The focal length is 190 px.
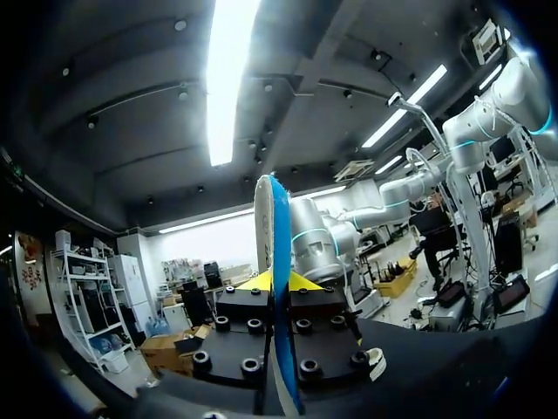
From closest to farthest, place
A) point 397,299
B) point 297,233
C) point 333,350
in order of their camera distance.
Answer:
point 333,350 → point 297,233 → point 397,299

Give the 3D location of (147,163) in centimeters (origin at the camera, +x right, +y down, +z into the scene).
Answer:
(-256.7, -79.3, 282.7)

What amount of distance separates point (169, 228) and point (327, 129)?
472.9 centimetres

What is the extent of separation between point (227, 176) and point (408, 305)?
4476 millimetres

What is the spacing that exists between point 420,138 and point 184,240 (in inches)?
305.92

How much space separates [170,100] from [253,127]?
1574 mm

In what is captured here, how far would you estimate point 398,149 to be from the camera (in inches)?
187.69

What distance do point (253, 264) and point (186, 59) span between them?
15.265ft

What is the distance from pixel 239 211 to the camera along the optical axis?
493.7 centimetres

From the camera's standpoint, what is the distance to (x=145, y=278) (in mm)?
3317

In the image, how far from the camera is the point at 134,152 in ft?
7.86

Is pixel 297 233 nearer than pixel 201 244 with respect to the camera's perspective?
Yes

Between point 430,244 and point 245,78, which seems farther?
point 245,78

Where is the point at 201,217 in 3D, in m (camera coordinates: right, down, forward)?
(-2.056, 0.341, 4.502)

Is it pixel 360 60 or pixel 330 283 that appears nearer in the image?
pixel 330 283

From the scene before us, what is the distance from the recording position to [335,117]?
3.54 meters

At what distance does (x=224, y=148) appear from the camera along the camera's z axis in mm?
2086

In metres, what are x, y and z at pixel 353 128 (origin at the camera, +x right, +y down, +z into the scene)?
(1.827, -1.905, 4.099)

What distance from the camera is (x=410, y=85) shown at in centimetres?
257.9

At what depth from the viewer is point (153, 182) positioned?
3397 millimetres

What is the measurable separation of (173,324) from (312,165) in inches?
218.49

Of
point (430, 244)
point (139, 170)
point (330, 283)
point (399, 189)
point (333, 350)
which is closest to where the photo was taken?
point (333, 350)

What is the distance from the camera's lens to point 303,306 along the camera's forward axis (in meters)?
0.07
